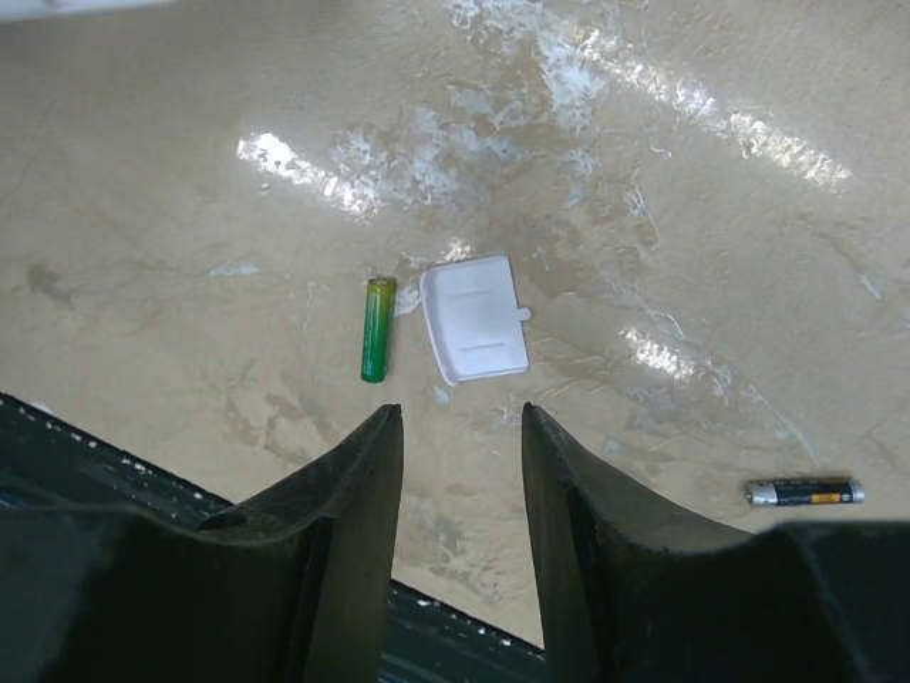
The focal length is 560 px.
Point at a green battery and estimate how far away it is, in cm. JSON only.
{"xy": [380, 288], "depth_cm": 22.1}
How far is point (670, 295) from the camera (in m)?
0.211
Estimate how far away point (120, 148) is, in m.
0.219
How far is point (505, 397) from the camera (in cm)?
23.7
